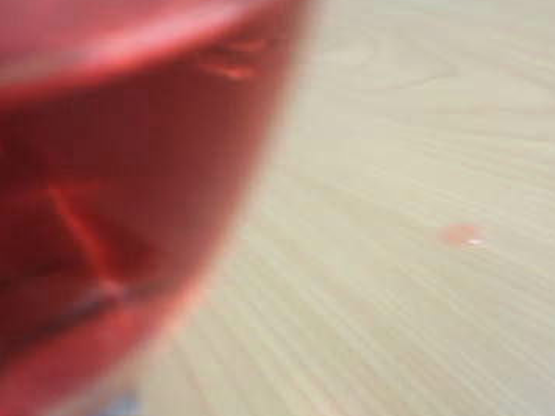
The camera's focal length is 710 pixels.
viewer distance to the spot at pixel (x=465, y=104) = 32 cm
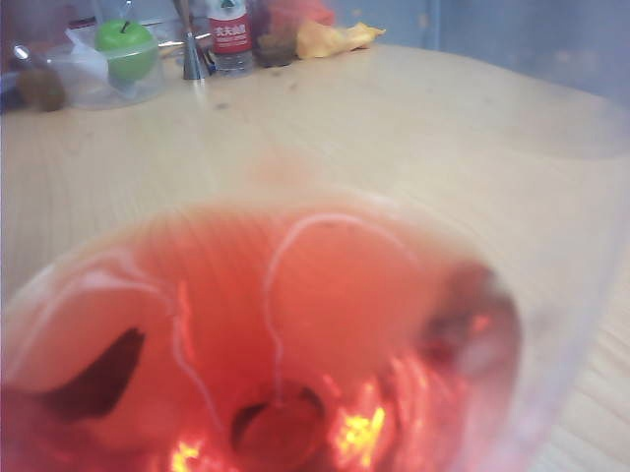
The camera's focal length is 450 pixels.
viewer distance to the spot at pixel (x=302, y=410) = 22 cm
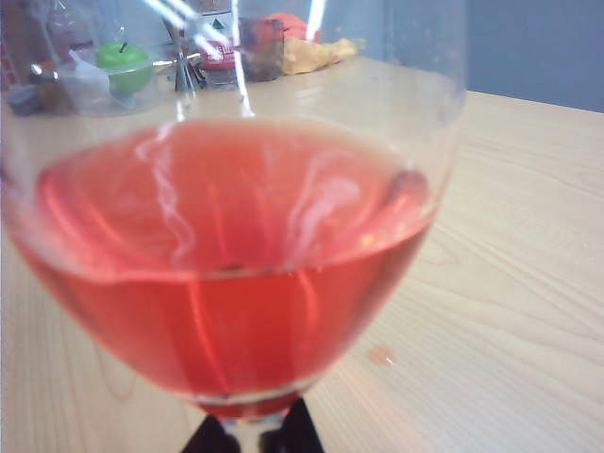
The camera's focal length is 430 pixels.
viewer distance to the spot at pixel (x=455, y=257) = 28 cm
